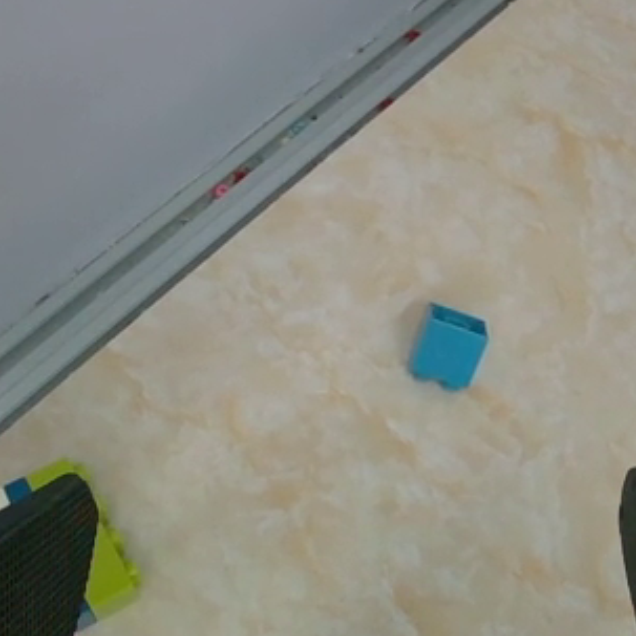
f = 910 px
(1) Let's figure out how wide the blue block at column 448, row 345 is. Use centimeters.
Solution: 3.3 cm
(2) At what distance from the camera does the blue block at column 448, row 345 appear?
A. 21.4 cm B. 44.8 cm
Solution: B.
